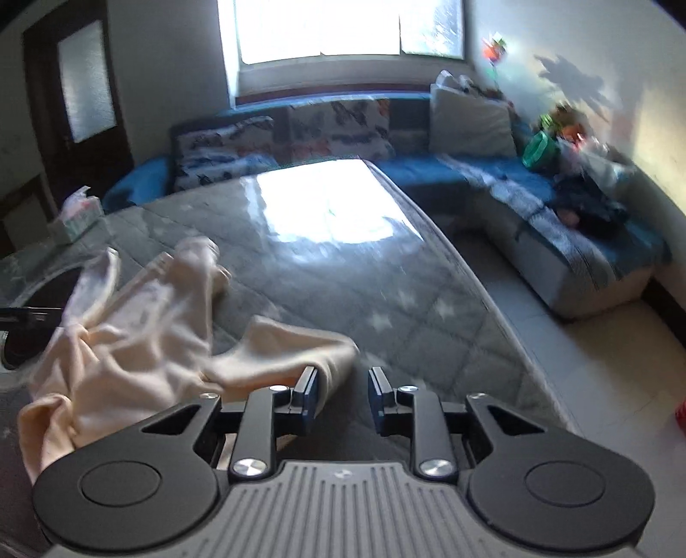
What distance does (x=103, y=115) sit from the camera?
1701 mm

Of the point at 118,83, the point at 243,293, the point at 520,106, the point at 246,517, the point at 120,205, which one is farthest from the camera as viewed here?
the point at 520,106

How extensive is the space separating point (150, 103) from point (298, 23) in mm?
1425

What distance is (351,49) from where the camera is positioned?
7.117 ft

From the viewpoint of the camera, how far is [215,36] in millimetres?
1392

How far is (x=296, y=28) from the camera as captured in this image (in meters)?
1.964

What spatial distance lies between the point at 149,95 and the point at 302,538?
2.384 m

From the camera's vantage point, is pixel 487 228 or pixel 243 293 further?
pixel 487 228

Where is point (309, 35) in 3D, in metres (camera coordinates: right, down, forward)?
(-0.291, -2.229, 2.032)

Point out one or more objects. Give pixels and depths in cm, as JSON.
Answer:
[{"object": "garment", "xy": [141, 356], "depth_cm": 20.8}]

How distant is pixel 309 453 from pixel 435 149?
2088 mm

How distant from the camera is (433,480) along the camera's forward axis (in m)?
0.053

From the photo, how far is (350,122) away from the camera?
1.720m

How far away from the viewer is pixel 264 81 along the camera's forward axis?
2.108 m

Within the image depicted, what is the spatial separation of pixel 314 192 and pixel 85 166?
99.29 inches

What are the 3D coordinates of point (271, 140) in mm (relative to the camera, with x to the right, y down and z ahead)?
(-431, -936, 1715)

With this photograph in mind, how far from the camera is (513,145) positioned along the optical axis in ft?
5.733

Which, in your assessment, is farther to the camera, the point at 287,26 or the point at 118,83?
the point at 287,26
